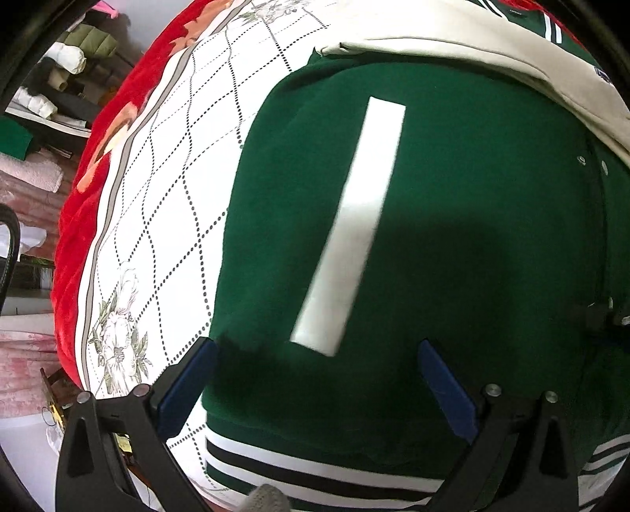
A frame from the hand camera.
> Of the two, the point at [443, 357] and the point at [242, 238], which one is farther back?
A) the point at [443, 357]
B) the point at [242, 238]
B
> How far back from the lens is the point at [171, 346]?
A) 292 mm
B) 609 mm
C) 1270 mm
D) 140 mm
D
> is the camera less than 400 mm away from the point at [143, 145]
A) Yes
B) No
A
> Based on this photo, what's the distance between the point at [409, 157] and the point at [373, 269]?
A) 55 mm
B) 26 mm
A
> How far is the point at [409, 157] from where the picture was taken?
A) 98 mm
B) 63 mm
A
